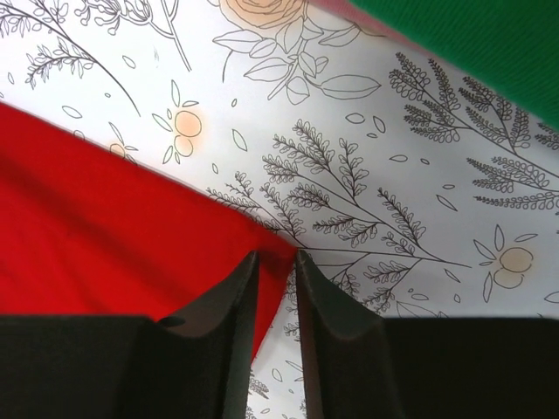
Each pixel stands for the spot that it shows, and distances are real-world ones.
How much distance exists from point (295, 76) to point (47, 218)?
15.8cm

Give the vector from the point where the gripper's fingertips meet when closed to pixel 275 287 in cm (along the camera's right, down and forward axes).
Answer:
(-0.1, 1.5, 1.1)

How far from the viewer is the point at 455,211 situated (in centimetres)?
12.5

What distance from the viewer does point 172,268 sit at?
174mm

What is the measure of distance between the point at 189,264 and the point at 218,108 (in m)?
0.077

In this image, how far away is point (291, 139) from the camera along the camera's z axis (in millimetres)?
134

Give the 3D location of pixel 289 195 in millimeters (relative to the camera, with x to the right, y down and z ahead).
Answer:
(4, -8, 143)

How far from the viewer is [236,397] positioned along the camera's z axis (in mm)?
87

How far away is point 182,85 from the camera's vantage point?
5.48 inches

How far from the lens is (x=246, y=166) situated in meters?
0.144

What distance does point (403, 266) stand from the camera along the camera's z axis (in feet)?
0.456

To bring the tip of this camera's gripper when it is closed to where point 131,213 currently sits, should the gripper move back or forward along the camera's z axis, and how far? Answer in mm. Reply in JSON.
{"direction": "forward", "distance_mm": 19}

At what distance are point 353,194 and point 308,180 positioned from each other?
18 millimetres

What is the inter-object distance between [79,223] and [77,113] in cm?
5.7

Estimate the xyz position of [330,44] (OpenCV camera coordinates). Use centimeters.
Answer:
(1.7, -5.8, 11.7)

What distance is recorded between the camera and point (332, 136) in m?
0.129

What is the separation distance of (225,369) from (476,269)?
0.345ft

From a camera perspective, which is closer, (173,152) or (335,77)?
(335,77)

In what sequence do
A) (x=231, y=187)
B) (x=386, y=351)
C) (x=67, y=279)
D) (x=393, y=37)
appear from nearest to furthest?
(x=386, y=351) → (x=393, y=37) → (x=231, y=187) → (x=67, y=279)

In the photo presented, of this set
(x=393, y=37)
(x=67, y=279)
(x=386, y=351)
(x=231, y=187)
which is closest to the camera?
(x=386, y=351)

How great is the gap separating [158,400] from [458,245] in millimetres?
120

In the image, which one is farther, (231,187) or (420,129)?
(231,187)

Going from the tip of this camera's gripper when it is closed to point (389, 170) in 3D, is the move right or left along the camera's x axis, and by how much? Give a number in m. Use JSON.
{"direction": "right", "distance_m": 0.042}

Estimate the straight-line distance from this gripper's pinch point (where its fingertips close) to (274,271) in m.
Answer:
0.010

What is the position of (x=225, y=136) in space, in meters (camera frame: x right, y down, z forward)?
(-0.022, -0.032, 0.142)

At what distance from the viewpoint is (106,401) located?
0.031 meters

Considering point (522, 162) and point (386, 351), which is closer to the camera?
point (386, 351)
